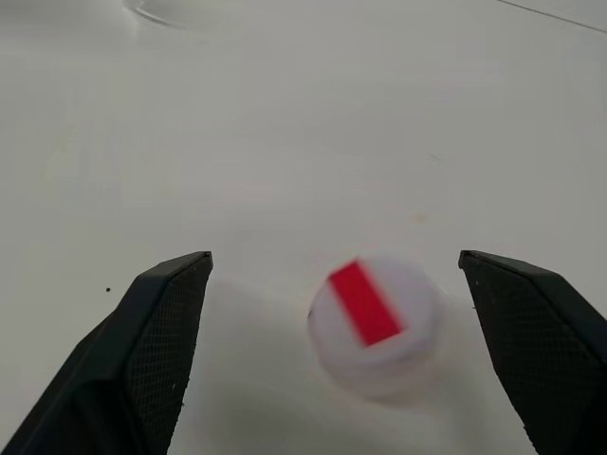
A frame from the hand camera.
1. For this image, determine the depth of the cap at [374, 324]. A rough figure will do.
11 centimeters.
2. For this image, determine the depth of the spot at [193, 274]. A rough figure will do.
9 centimeters.
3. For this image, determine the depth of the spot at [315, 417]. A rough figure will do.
10 centimeters.
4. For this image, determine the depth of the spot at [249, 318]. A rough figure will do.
11 centimeters.
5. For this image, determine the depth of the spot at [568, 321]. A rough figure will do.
6 centimeters.
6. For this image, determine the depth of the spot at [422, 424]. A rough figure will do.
10 centimeters.
